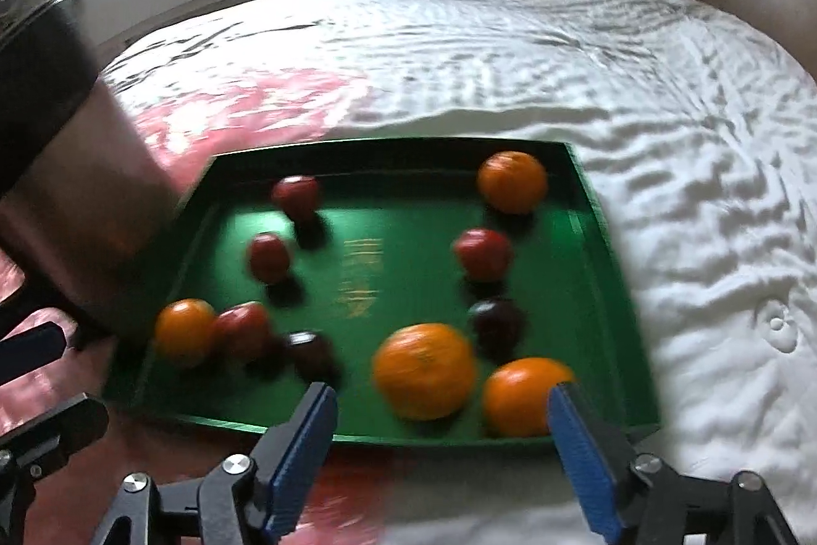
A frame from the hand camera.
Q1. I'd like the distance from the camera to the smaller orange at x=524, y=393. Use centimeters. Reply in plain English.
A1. The z-distance from the camera to the smaller orange at x=524, y=393 is 15.7 centimeters.

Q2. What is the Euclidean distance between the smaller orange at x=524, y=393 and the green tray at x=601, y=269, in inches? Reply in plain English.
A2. A string stretched from the smaller orange at x=524, y=393 to the green tray at x=601, y=269 would measure 4.2 inches.

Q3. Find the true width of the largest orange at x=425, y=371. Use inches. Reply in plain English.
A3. In reality, the largest orange at x=425, y=371 is 1.9 inches wide.

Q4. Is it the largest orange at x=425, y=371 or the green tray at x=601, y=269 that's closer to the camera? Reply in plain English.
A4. In the depth comparison of the largest orange at x=425, y=371 and the green tray at x=601, y=269, the closer one is the largest orange.

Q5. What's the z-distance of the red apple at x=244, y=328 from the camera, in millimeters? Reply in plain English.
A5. Seen from the camera, the red apple at x=244, y=328 lies at a depth of 181 millimeters.

